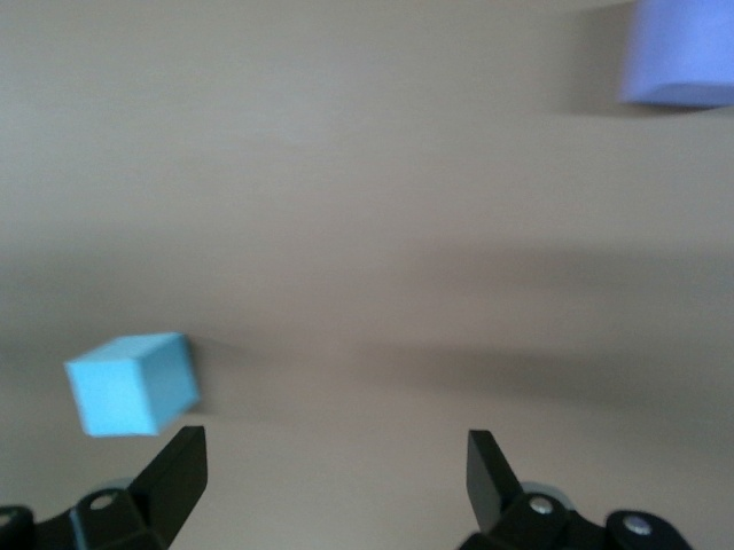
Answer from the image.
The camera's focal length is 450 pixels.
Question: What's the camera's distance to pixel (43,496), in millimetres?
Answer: 432 millimetres.

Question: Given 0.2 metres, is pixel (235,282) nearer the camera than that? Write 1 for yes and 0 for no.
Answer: 0

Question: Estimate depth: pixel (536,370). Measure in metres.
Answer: 0.327 metres.

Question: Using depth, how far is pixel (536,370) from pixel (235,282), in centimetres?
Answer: 23.9 centimetres.

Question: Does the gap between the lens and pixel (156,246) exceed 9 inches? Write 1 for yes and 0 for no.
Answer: 1

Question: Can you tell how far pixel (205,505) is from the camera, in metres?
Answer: 0.404 metres.

